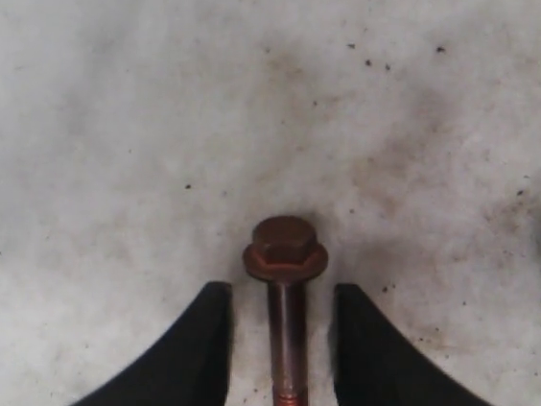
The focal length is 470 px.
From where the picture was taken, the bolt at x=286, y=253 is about 5 in away.
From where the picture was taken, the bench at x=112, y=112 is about 5 in away.
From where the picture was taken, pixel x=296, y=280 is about 5 in away.
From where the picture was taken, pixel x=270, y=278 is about 5 in away.
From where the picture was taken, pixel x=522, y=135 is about 5 in away.
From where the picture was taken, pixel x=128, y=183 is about 5 in away.
